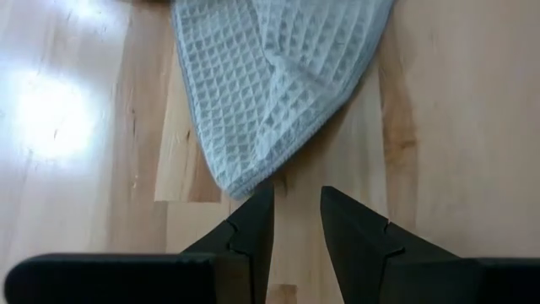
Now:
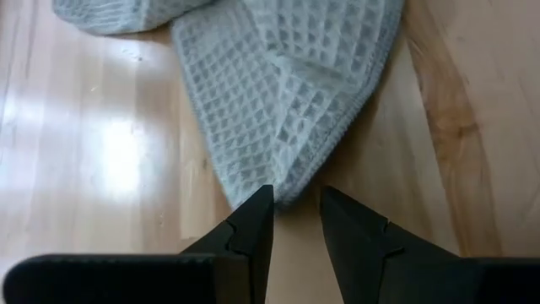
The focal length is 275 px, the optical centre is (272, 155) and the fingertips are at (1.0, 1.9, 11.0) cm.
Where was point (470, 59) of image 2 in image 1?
[419, 92]
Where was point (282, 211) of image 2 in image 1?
[257, 182]
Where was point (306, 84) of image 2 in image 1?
[296, 83]
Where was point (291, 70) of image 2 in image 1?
[285, 69]
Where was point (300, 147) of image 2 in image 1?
[283, 132]
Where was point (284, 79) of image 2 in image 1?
[278, 75]
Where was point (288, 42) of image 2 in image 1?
[285, 46]
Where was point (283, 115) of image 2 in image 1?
[273, 104]
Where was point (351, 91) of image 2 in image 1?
[329, 96]
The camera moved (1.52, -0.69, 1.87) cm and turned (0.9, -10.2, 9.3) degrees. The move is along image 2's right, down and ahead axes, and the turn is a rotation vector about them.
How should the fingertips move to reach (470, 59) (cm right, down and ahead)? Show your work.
Same point in image 1: (419, 92)
Lens distortion: small
Without the rotation = (419, 92) rotated by (-0.9, 10.2, -9.3) degrees = (474, 60)
Disparity in x = 474 − 470 = 4 px, too small to triangulate
Depth ≈ 10.1 cm
Right of the camera = (x − centre x) × depth ÷ focal length = (470 − 272) × 10.1 ÷ 275 = 7.3 cm
Down from the camera = (y − centre y) × depth ÷ focal length = (59 − 155) × 10.1 ÷ 275 = -3.5 cm
From the fingertips = (right, down, depth) − fingertips = (7.3, -3.5, 10.1) − (1.0, 1.9, 11.0) = (6.3, -5.4, -0.9) cm
Would closing now pinch that exact spot? no
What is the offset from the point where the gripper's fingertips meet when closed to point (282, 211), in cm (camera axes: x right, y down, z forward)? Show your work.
Same point in image 1: (257, 182)
Lens distortion: small
Without the rotation = (257, 182) rotated by (-0.9, 10.2, -9.3) degrees = (311, 185)
Disparity in x = 311 − 282 = 29 px
Pixels from centre = 311 − 272 = 39 px
Depth = (focal length × move right − pixels from centre × move ahead) ÷ disparity = (275 × 1.52 − 39 × 1.87) ÷ 29 = (418 − 72.93) ÷ 29 = 345.07 ÷ 29 = 11.9 cm
Right of the camera = (x − centre x) × depth ÷ focal length = (282 − 272) × 11.9 ÷ 275 = 0.4 cm
Down from the camera = (y − centre y) × depth ÷ focal length = (211 − 155) × 11.9 ÷ 275 = 2.4 cm
From the fingertips = (right, down, depth) − fingertips = (0.4, 2.4, 11.9) − (1.0, 1.9, 11.0) = (-0.6, 0.5, 0.9) cm
Would closing now pinch that exact spot? maybe
